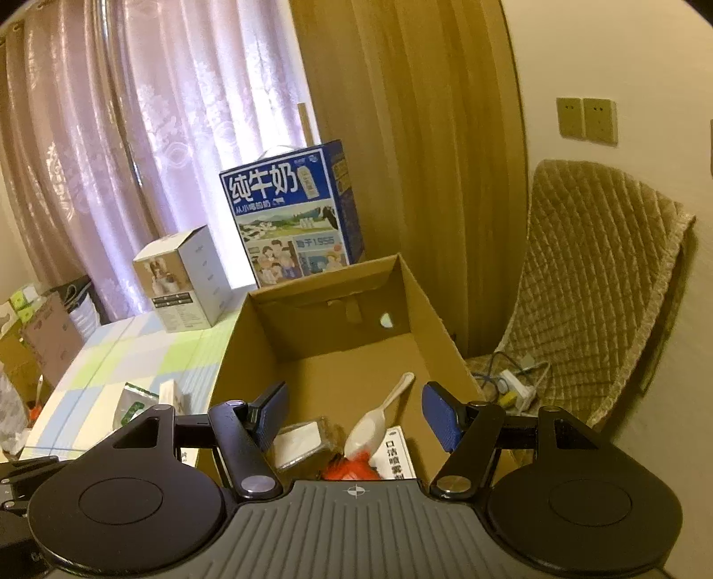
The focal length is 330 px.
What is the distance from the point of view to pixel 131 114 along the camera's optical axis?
1.08m

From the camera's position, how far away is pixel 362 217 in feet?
2.39

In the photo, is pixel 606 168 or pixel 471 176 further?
pixel 471 176

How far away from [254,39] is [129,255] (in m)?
1.19

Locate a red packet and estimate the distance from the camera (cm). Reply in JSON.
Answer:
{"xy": [354, 468], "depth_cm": 27.3}

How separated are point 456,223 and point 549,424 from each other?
2.514 ft

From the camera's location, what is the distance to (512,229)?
80.6 cm

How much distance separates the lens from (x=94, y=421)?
44.6 centimetres

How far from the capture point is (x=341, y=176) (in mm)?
552

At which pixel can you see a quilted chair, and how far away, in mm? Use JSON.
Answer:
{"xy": [593, 285], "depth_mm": 516}

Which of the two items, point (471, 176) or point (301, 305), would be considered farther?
point (471, 176)

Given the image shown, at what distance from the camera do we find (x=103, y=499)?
4.1 cm

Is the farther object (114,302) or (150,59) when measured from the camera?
(114,302)

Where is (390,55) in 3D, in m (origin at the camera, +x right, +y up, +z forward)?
(0.075, 0.534, 0.551)

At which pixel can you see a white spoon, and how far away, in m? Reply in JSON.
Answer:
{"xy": [379, 417], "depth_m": 0.324}

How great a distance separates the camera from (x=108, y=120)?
41.33 inches

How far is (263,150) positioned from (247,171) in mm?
911

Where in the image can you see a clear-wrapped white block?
(299, 439)

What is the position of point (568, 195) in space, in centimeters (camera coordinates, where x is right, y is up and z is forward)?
(42.6, 22.7, 54.0)

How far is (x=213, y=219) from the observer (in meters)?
1.46

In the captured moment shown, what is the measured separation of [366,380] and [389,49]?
2.137 feet

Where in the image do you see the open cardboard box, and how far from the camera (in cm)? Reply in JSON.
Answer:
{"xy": [330, 356], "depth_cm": 48.1}
